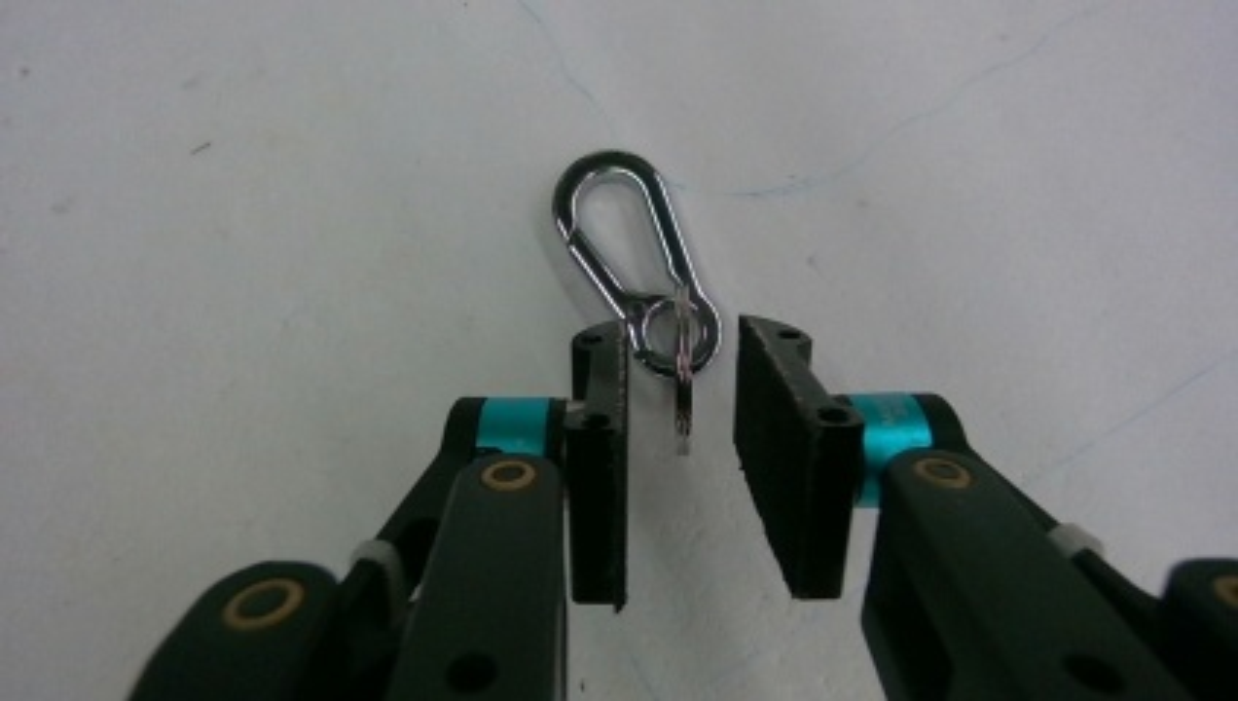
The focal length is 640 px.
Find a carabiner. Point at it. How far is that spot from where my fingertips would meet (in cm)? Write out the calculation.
Where the fingertips would meet: at (668, 386), depth: about 11.2 cm
Carabiner: at (602, 167), depth: about 12.9 cm
Forward = object depth - fingertip depth = 12.9 - 11.2 = 1.7 cm
Right of the fingertips: about -1.2 cm
Down from the fingertips: about -4.3 cm
Straight-line distance = sqrt(forward^2 + right^2 + down^2) = sqrt(1.7^2 + (-1.2)^2 + (-4.3)^2) = 4.8 cm
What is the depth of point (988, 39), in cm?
12.8
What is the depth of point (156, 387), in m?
0.13
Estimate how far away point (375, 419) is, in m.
0.13
